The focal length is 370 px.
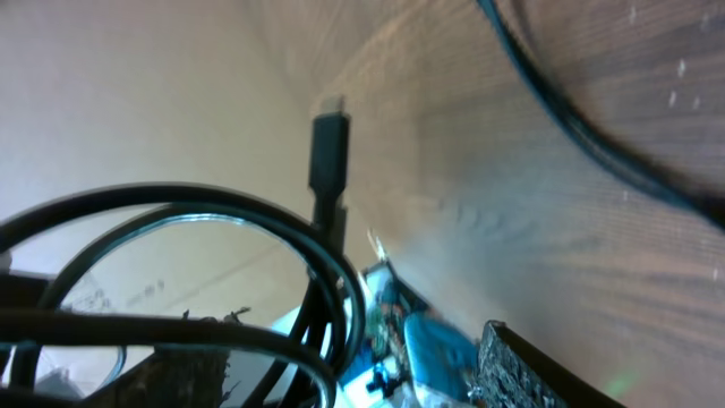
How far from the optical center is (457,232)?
1.210 feet

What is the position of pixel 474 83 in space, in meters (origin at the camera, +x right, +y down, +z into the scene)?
(0.067, -0.070, 0.217)

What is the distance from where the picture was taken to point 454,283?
18.43 inches

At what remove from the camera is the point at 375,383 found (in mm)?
2355

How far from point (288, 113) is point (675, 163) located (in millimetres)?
723

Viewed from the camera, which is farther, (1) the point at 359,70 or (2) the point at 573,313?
(1) the point at 359,70

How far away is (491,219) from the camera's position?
288 millimetres

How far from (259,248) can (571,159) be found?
70.3cm

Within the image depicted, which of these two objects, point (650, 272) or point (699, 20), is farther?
point (650, 272)

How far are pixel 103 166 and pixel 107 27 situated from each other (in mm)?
261

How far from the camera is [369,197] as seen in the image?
0.657m

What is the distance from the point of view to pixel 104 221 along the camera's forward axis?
0.717m

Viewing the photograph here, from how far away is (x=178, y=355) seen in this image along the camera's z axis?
0.231 feet

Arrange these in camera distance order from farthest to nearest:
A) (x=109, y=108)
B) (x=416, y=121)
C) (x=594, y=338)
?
(x=109, y=108), (x=416, y=121), (x=594, y=338)

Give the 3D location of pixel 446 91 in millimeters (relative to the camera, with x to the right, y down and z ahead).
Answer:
(58, -74, 246)

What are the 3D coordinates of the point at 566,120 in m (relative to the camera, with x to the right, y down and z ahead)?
(0.095, -0.037, 0.167)

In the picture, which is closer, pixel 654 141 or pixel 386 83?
pixel 654 141

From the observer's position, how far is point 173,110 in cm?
73.2

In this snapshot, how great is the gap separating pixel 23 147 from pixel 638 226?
921mm

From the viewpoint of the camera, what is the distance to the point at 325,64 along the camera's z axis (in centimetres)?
46.3

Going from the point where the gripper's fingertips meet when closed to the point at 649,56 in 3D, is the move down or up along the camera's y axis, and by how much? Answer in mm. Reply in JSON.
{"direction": "up", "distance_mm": 84}

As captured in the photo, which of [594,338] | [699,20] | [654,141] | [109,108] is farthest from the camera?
[109,108]

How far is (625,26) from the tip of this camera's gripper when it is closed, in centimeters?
13.5

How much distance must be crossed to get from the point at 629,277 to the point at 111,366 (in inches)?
34.46

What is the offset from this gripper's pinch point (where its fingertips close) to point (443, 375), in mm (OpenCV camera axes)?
(378, 750, 1561)

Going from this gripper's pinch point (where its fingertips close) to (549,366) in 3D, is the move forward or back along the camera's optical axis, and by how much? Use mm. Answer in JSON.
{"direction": "back", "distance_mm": 27}

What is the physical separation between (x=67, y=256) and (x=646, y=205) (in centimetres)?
88.3
